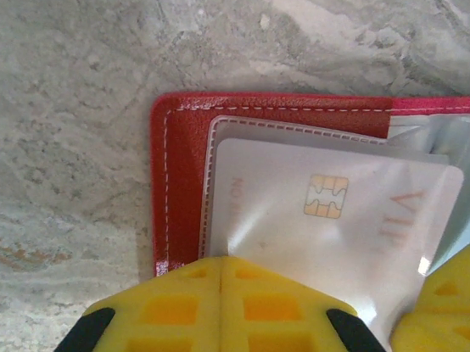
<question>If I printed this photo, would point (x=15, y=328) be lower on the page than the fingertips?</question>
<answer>Yes</answer>
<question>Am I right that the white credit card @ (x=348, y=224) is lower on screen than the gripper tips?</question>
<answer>No</answer>
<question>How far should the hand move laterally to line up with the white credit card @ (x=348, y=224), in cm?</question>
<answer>Right by 3.4 centimetres</answer>
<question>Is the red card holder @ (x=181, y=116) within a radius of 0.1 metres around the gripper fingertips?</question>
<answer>Yes</answer>
